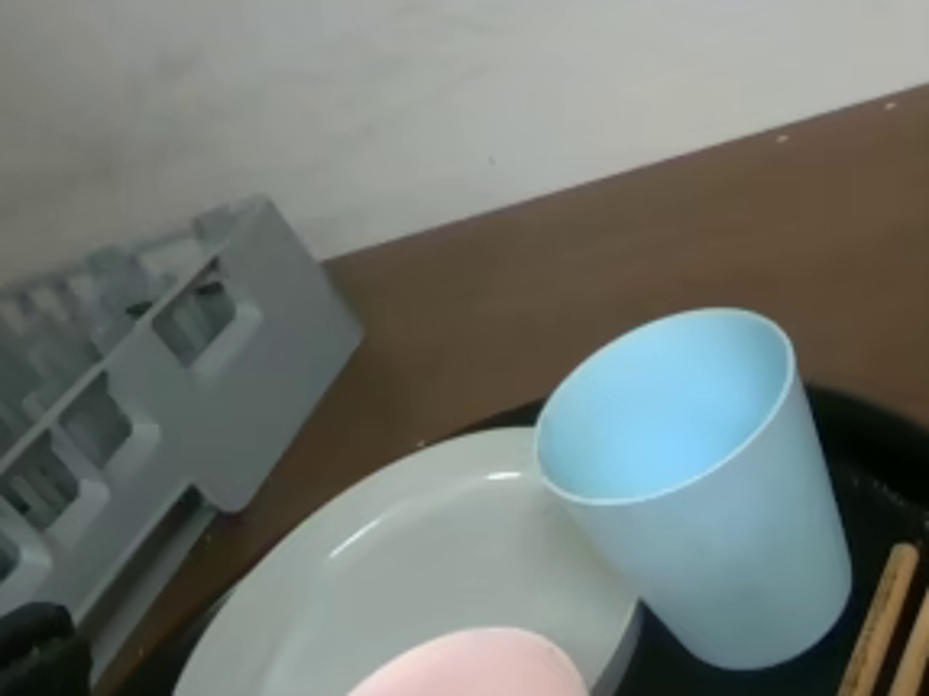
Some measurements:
With the plate at <445, 551> as the fixed target, is the light-blue cup moved down or up in the image?
[A] down [B] up
A
As the image shows it, is the light-blue cup left or right of the plate at <445, 551>?
[A] right [B] left
A
Is a gripper opening of 0.08 m wide enough to fit around the light-blue cup?
[A] Yes [B] No
A
